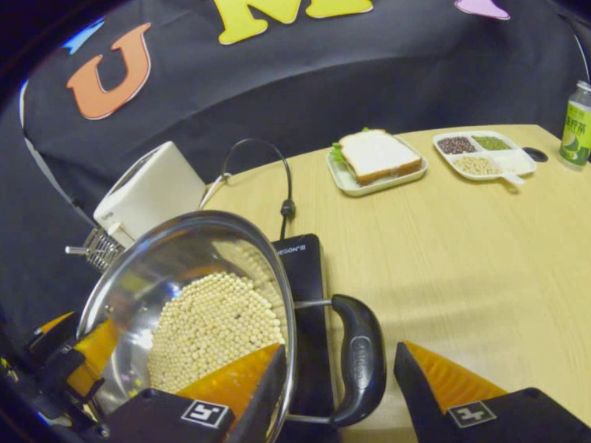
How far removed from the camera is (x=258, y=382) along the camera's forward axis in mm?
93

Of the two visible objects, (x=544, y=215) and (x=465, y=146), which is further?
(x=465, y=146)

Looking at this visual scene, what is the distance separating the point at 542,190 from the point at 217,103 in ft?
2.19

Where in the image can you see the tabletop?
(526, 277)

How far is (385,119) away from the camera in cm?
55.4

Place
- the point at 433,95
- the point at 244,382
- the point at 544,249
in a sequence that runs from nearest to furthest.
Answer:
1. the point at 244,382
2. the point at 544,249
3. the point at 433,95

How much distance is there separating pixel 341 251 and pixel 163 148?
41.6 centimetres

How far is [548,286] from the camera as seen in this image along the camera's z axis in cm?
15.8

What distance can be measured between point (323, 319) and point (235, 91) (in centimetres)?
55.5

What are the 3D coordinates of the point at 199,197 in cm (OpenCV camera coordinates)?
(-20.7, -6.1, 51.6)

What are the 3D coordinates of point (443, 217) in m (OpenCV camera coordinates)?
(0.188, -0.010, 0.285)

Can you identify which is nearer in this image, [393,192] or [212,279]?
[212,279]

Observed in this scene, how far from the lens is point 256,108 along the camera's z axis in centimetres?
52.9

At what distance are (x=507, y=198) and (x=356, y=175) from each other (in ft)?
0.74

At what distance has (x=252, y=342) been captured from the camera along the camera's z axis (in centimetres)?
19.4

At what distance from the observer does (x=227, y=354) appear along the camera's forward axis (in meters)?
0.19

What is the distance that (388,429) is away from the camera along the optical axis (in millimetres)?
128

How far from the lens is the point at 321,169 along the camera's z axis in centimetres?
45.5

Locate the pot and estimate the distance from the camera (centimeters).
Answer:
[179,252], 26.5 centimeters
